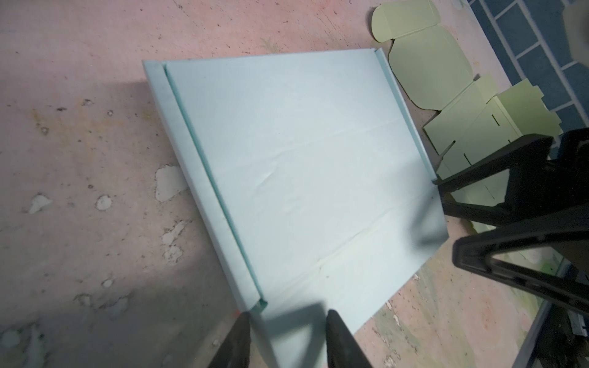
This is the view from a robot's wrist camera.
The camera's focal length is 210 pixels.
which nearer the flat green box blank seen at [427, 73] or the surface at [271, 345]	surface at [271, 345]
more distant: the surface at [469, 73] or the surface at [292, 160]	surface at [469, 73]
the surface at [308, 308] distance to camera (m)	0.094
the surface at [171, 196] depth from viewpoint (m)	0.117
